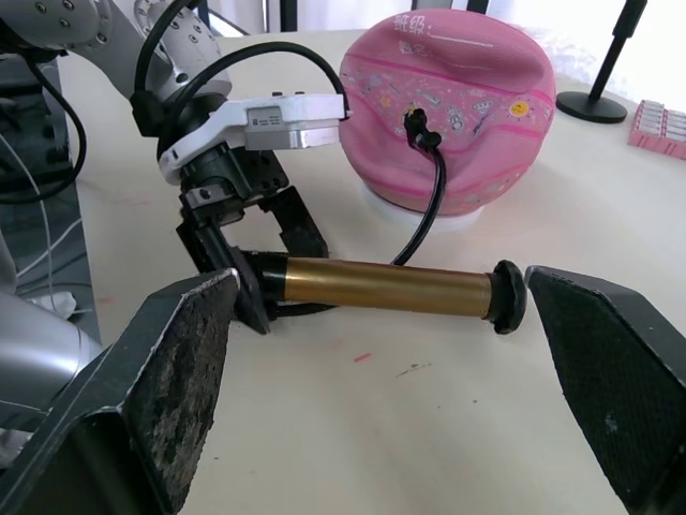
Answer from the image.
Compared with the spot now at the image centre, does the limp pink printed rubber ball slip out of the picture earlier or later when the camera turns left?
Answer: Earlier
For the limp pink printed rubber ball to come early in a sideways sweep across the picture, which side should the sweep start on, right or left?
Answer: Right
